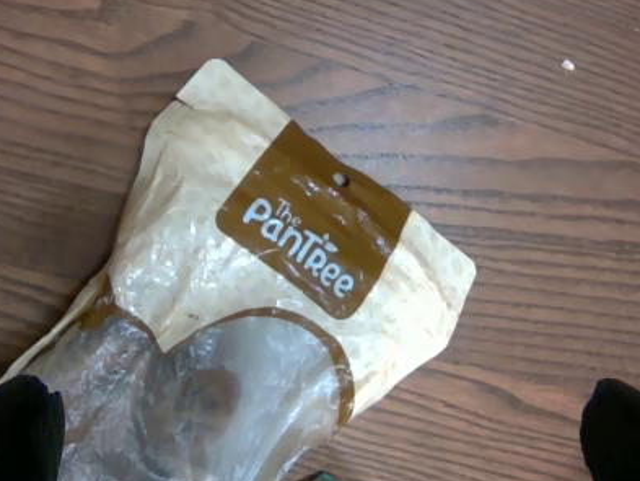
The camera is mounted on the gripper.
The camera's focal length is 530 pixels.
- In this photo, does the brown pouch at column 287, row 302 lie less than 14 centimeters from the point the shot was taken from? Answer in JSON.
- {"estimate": false}
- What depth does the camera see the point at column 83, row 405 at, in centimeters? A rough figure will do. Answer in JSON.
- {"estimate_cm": 20}
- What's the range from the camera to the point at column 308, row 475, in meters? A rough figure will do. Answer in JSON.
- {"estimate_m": 0.25}
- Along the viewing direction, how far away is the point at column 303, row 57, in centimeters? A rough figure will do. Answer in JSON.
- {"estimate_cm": 23}
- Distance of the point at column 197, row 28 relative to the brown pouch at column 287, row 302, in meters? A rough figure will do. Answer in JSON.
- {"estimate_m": 0.12}
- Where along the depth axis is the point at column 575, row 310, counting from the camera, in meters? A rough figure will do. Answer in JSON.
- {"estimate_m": 0.27}
